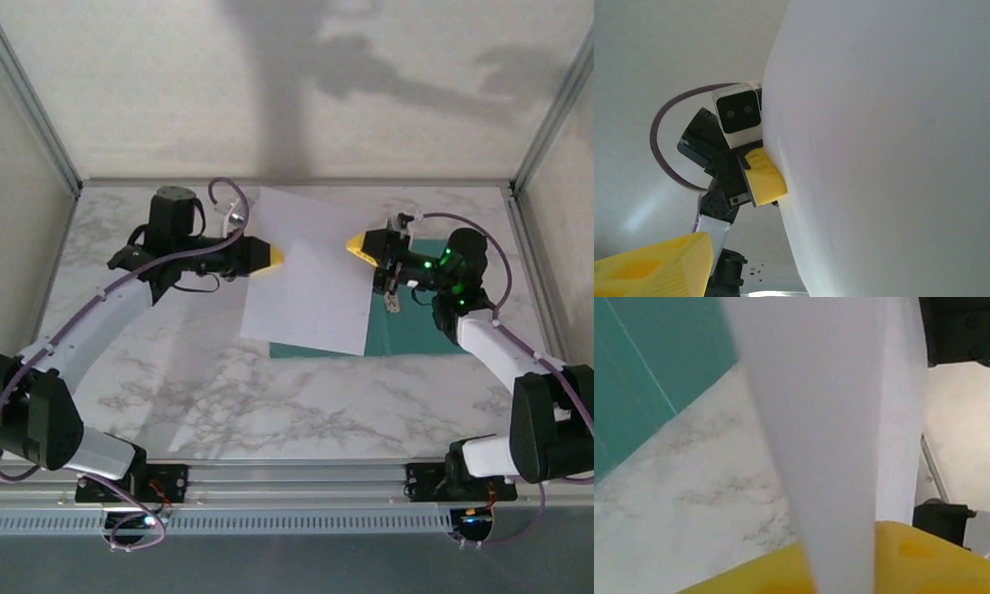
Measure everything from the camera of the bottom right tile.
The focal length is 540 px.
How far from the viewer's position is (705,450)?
0.459 meters

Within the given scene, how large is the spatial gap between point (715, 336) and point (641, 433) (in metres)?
0.120

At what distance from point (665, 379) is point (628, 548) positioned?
0.125 metres

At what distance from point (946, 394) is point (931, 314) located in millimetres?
568

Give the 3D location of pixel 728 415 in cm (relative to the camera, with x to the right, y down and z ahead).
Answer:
(-5.4, -2.7, 48.5)

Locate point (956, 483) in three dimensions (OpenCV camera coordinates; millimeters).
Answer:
(268, 63, 862)

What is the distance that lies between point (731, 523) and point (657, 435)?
0.337 feet

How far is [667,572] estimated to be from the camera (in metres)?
0.414

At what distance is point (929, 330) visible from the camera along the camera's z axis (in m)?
0.238

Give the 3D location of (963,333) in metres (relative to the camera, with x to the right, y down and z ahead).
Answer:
(0.078, -0.051, 0.235)

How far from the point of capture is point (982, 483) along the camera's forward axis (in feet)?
2.751

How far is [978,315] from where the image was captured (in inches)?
8.99

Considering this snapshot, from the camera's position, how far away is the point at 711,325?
18.69 inches

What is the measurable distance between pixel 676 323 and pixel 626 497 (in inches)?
5.66

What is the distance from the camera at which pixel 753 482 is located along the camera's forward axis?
1.647 ft

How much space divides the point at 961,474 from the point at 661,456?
56.4 cm

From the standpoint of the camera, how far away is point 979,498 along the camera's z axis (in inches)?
33.74

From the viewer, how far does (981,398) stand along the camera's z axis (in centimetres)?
75.6
